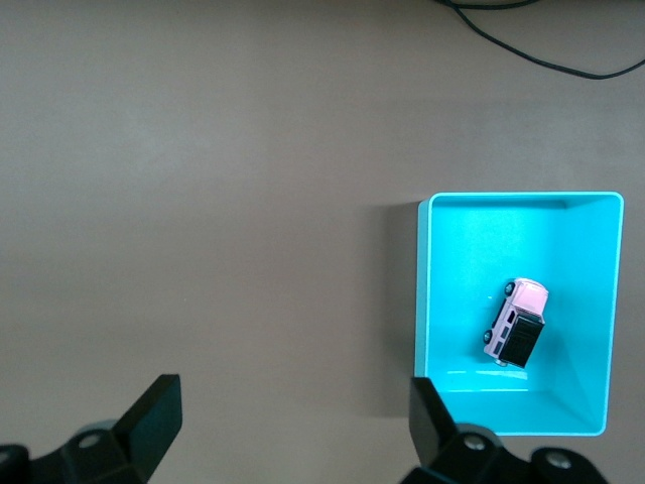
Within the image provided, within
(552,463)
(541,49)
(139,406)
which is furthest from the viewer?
(541,49)

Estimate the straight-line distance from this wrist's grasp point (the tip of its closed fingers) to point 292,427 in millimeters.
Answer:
469

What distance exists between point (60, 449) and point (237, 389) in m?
0.501

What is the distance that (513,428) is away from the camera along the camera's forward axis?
1.600 feet

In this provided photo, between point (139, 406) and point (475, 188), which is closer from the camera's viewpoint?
point (139, 406)

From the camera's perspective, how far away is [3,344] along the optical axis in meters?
0.571

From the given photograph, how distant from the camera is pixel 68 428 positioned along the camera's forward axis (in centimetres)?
58.4

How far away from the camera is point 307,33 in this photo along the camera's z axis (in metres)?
0.507

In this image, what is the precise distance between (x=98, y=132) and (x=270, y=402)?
1.483 feet

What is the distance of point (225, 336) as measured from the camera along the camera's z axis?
1.850 ft

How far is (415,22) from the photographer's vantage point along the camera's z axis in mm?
505

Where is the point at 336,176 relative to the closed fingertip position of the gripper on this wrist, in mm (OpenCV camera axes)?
(26, -149, 363)

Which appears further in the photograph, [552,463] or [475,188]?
[475,188]

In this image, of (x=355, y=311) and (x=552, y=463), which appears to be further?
(x=355, y=311)

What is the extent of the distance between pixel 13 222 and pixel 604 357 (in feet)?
2.635

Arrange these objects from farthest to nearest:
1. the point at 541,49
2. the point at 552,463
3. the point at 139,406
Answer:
the point at 541,49 → the point at 139,406 → the point at 552,463

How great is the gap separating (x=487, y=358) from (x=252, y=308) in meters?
0.348

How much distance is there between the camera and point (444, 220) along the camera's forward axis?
0.533m

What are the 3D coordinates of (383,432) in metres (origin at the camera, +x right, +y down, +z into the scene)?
(0.087, 0.281, 0.578)

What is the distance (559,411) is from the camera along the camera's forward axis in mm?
514

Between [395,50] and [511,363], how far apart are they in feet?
1.462

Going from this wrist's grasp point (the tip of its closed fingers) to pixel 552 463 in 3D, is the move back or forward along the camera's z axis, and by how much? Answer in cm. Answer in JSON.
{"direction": "back", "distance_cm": 6.9}

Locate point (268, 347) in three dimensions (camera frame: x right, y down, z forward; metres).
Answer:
(-0.082, 0.150, 0.564)

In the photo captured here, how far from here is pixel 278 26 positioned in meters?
0.507

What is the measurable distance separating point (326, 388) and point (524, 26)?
56.4 centimetres

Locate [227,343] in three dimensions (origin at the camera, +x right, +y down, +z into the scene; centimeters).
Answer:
(-14.2, 14.5, 56.5)

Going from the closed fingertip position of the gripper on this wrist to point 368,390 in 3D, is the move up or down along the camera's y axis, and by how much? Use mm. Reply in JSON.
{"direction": "down", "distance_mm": 156}
